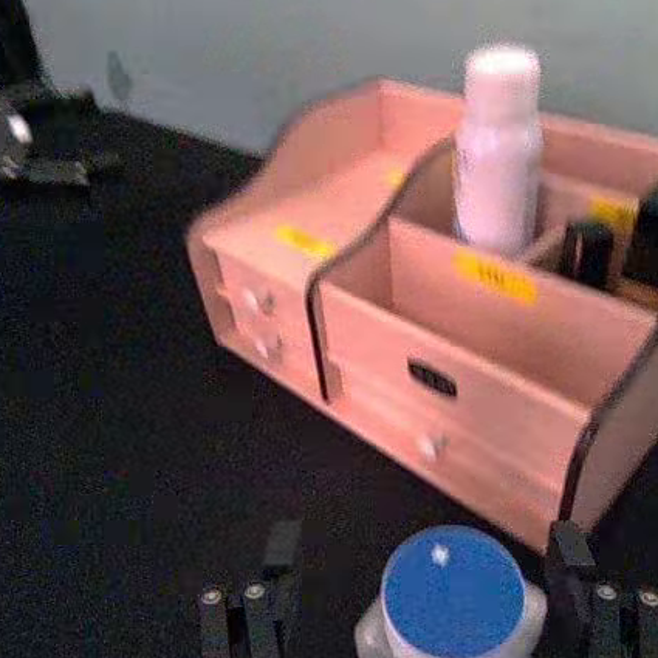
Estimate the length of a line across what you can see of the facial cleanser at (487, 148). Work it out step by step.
True size ≈ 4.2 cm
Edge pixels: (455, 148), (540, 150)
Size in the image = √((540 − 455)² + (150 − 148)²) = 85 px
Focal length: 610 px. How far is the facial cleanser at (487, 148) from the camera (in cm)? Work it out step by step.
Depth = focal length × true size ÷ size in the image = 610 × 4.2 ÷ 85 = 30.1 cm
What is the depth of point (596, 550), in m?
0.296
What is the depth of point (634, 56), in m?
0.404
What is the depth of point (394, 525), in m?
0.313
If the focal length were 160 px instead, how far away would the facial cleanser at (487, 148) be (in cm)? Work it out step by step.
Depth = focal length × true size ÷ size in the image = 160 × 4.2 ÷ 85 = 7.9 cm
